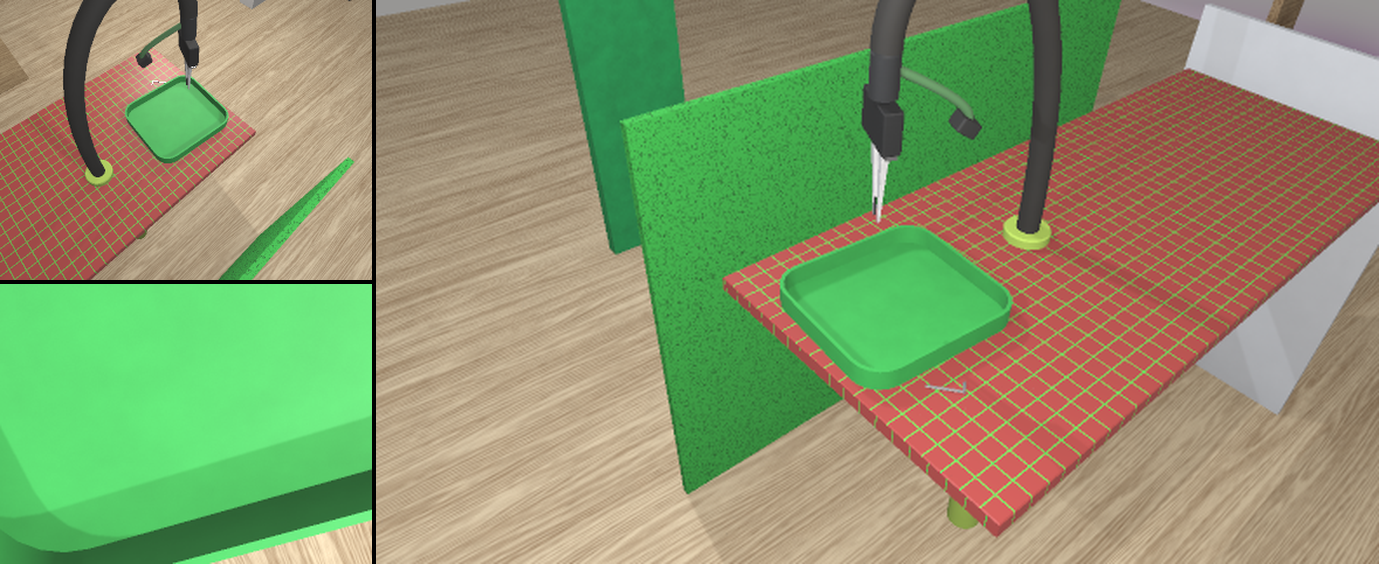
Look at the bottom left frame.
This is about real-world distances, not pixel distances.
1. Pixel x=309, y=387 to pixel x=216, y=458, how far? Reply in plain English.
In the real scene, pixel x=309, y=387 and pixel x=216, y=458 are separated by 6.3 centimetres, point to point.
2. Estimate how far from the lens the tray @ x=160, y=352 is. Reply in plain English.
The scene depth at the tray @ x=160, y=352 is 32.9 centimetres.
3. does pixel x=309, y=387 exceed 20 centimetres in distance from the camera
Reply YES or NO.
YES
